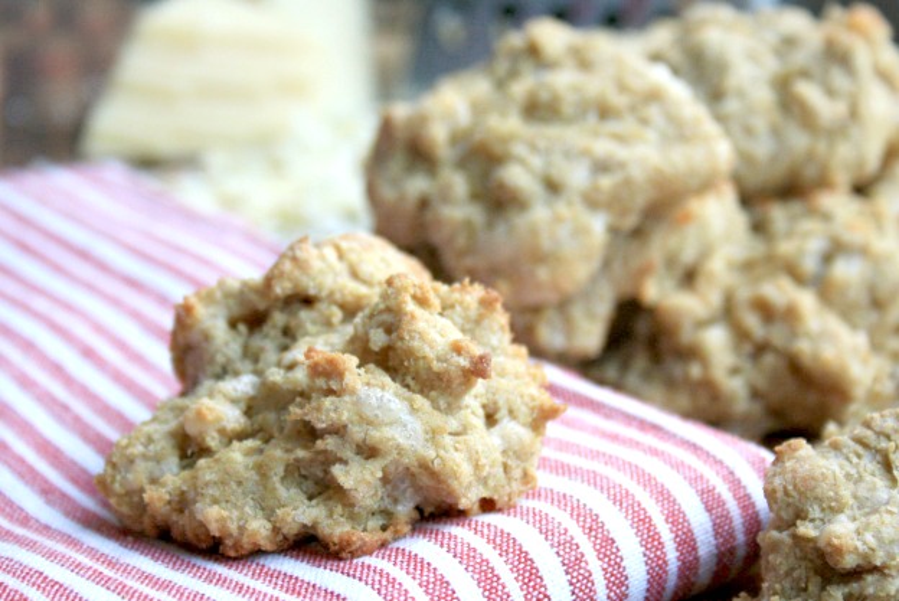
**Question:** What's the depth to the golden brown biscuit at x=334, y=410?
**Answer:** 0.268 m

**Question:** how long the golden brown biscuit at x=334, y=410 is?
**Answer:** 0.070 m

